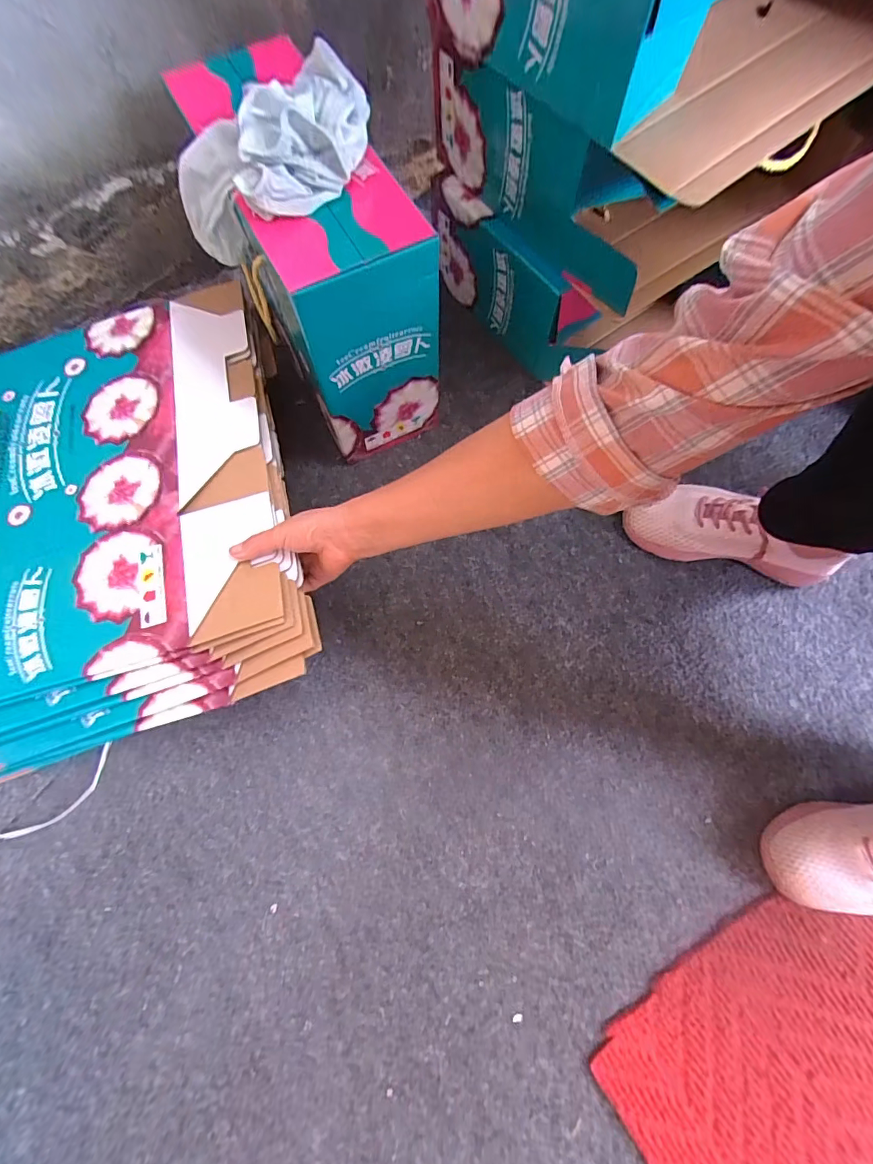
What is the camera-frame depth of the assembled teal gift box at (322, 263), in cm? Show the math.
Opposite edges: (244, 48), (429, 428)
Physical size parallel to the image plane ≈ 50.8 cm
Size in pixels = √((429 - 244)² + (428 - 48)²) = 423 px
Focal length ≈ 460 px
Distance from the camera = focal length × physical size / size in pixels = 460 × 50.8 / 423 = 55.2 cm
